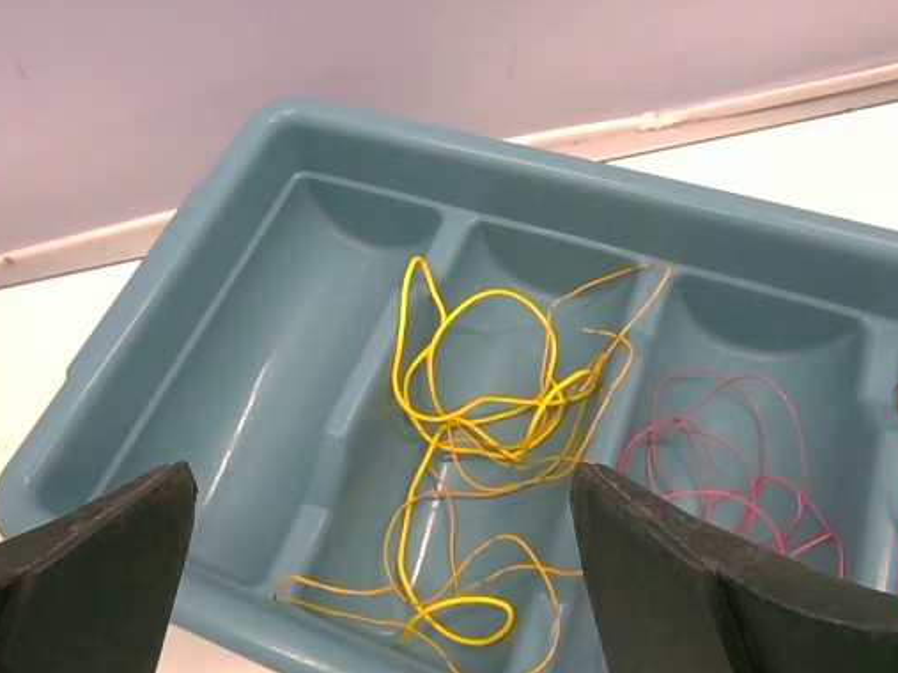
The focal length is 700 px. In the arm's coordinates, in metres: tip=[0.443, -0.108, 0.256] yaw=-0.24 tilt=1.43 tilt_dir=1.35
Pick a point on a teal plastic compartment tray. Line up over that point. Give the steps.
Teal plastic compartment tray: at (239, 356)
Going straight down, the gripper lands at: (441, 662)
Error right in the image ≈ -0.116 m
Error up in the image ≈ 0.174 m
Image right, in the arm's axes = (cos(yaw), sin(yaw)) = (cos(-0.24), sin(-0.24)) = (0.971, -0.238)
Image up, in the arm's axes = (-sin(yaw), cos(yaw)) = (0.238, 0.971)
Move = error right · image right + error up · image up = -0.116 · (0.971, -0.238) + 0.174 · (0.238, 0.971) = (-0.071, 0.197) m
Goal = tip + move = (0.443, -0.108) + (-0.071, 0.197) = (0.372, 0.089) m
Distance to move = √((-0.071)² + 0.197²) = 0.209 m
Lined up already (within 0.02 m)? 0.209 ≥ 0.02, so no
